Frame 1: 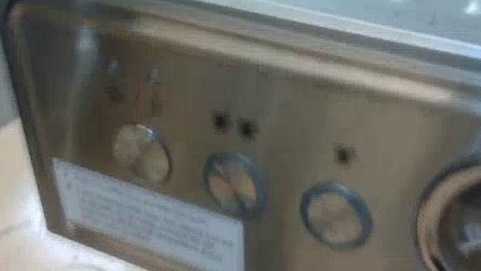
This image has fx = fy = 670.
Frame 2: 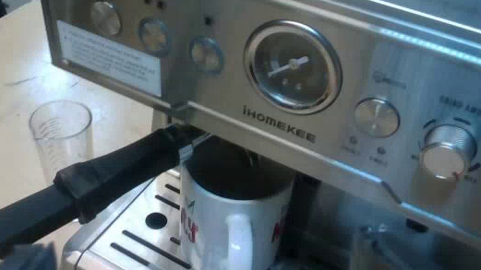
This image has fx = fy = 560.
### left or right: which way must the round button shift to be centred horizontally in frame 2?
left

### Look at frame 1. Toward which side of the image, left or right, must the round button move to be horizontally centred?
right

